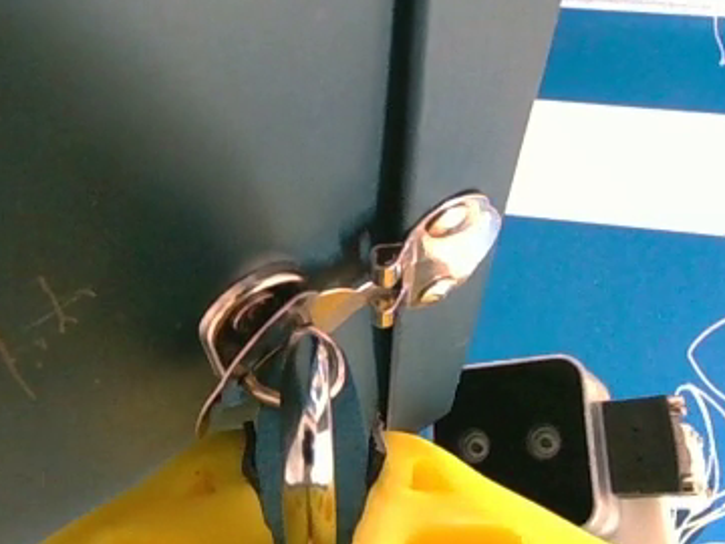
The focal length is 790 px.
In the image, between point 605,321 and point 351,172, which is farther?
point 605,321

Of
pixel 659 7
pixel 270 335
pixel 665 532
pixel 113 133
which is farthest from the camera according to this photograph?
pixel 659 7

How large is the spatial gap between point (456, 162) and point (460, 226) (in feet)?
0.04

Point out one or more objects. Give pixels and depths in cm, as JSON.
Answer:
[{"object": "tin", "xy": [65, 17], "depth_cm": 5.8}, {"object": "silvery hasp", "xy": [444, 246], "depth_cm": 10.6}, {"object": "padlock", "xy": [309, 424], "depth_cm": 8.1}]

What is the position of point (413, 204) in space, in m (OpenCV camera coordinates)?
(0.006, -0.009, 0.100)

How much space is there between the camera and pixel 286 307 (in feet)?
0.30

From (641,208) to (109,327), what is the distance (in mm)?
661

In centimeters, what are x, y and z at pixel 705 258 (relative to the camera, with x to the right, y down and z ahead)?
(28.4, -1.2, 67.9)

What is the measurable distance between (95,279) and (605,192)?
2.169 feet

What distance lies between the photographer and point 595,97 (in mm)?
719

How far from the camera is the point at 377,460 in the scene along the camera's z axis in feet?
0.29

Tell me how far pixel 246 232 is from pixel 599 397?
0.14 meters

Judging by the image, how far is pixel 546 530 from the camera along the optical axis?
74mm

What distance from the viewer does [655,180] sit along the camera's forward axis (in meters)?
0.70

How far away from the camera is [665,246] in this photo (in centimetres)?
68.3

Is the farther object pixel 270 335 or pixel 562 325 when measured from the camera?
pixel 562 325

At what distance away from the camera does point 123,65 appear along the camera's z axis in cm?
6.4

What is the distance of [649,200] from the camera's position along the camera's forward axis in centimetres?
69.4
